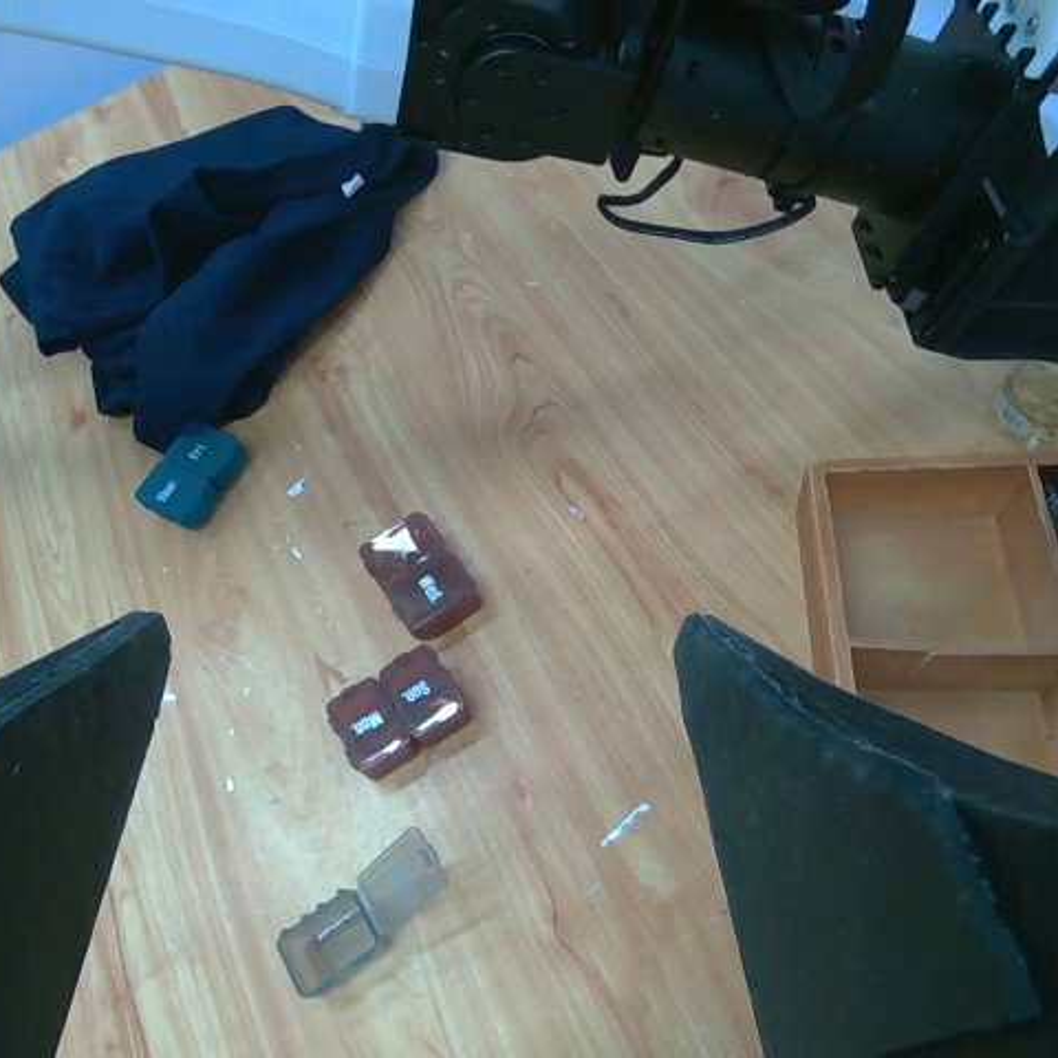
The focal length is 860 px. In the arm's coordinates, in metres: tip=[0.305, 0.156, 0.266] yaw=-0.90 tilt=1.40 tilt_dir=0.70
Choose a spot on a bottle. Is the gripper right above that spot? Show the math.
Bottle: pixel (1052, 406)
Going straight down, the gripper lands at: (546, 865)
Gap right in the picture ≈ 0.247 m
Gap up in the picture ≈ 0.188 m
Picture right, in the arm's axes = (cos(yaw), sin(yaw)) = (cos(-0.90), sin(-0.90)) = (0.622, -0.783)
Picture up, in the arm's axes = (-sin(yaw), cos(yaw)) = (0.783, 0.622)
Move = gap right × picture right + gap up × picture up = 0.247 × (0.622, -0.783) + 0.188 × (0.783, 0.622) = (0.301, -0.076) m
New position = tip + move = (0.305, 0.156) + (0.301, -0.076) = (0.606, 0.080) m
Distance to move = √(0.301² + (-0.076)²) = 0.310 m
Lined up (within 0.02 m)? 0.310 ≥ 0.02, so no
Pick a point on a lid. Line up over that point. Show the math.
Lid: pixel (402, 882)
Going straight down, the gripper lands at: (546, 865)
Gap right in the picture ≈ -0.060 m
Gap up in the picture ≈ -0.007 m
Picture right, in the arm's axes = (cos(yaw), sin(yaw)) = (cos(-0.90), sin(-0.90)) = (0.622, -0.783)
Picture up, in the arm's axes = (-sin(yaw), cos(yaw)) = (0.783, 0.622)
Move = gap right × picture right + gap up × picture up = -0.060 × (0.622, -0.783) + (-0.007) × (0.783, 0.622) = (-0.043, 0.043) m
New position = tip + move = (0.305, 0.156) + (-0.043, 0.043) = (0.262, 0.199) m
Distance to move = √((-0.043)² + 0.043²) = 0.061 m
Lined up before the move (within 0.02 m)? 0.061 ≥ 0.02, so no
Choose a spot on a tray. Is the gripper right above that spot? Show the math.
Tray: pixel (940, 605)
Going straight down, the gripper lands at: (546, 865)
Gap right in the picture ≈ 0.182 m
Gap up in the picture ≈ 0.103 m
Picture right, in the arm's axes = (cos(yaw), sin(yaw)) = (cos(-0.90), sin(-0.90)) = (0.622, -0.783)
Picture up, in the arm's axes = (-sin(yaw), cos(yaw)) = (0.783, 0.622)
Move = gap right × picture right + gap up × picture up = 0.182 × (0.622, -0.783) + 0.103 × (0.783, 0.622) = (0.194, -0.078) m
New position = tip + move = (0.305, 0.156) + (0.194, -0.078) = (0.499, 0.078) m
Distance to move = √(0.194² + (-0.078)²) = 0.209 m
Lined up (within 0.02 m)? 0.209 ≥ 0.02, so no
